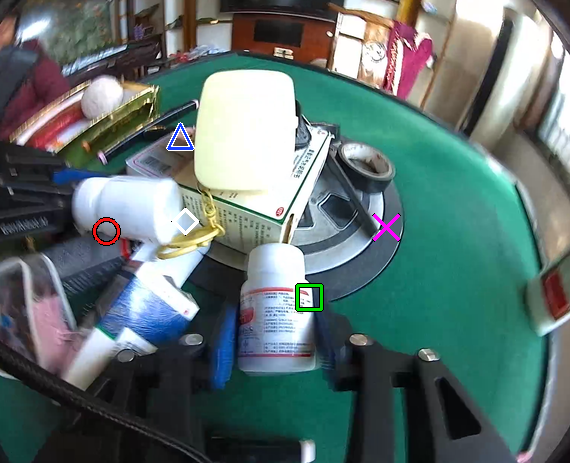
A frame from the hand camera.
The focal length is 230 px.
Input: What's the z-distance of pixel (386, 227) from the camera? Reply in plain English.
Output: Pixel (386, 227) is at a depth of 18.2 centimetres.
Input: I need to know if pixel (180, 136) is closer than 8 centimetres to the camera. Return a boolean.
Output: False
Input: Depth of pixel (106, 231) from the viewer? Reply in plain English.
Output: Pixel (106, 231) is at a depth of 10.0 centimetres.
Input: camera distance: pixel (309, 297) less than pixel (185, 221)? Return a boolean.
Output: True
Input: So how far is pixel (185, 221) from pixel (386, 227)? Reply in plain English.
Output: Measured point to point, pixel (185, 221) and pixel (386, 227) are 15.2 centimetres apart.
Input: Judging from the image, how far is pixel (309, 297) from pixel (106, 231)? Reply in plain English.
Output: Straight-line distance, pixel (309, 297) to pixel (106, 231): 11.1 centimetres.
